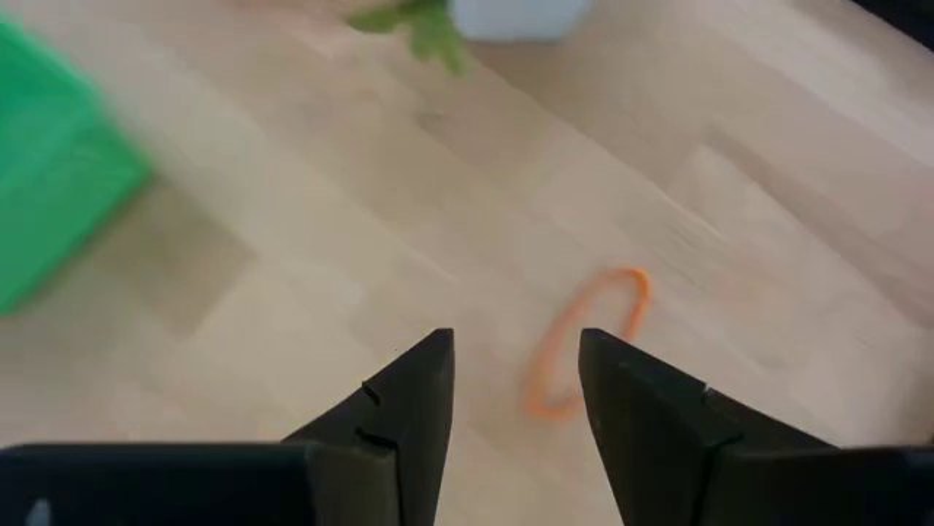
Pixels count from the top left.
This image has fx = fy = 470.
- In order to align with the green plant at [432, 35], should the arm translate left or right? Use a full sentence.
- The lateral correction needed for the green plant at [432, 35] is to the left.
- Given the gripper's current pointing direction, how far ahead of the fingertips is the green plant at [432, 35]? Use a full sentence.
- The forward distance from the fingertips along the tool axis to the green plant at [432, 35] is 62 millimeters.
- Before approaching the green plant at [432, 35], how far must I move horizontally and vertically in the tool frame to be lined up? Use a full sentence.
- The in-plane displacement from the gripper axis to the green plant at [432, 35] amounts to 22 millimeters left and 71 millimeters up.
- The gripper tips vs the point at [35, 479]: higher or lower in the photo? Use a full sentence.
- In the photo, the gripper tips appear higher than the point at [35, 479].
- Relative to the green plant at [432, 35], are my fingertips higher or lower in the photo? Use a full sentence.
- The fingertips are lower in the photo.
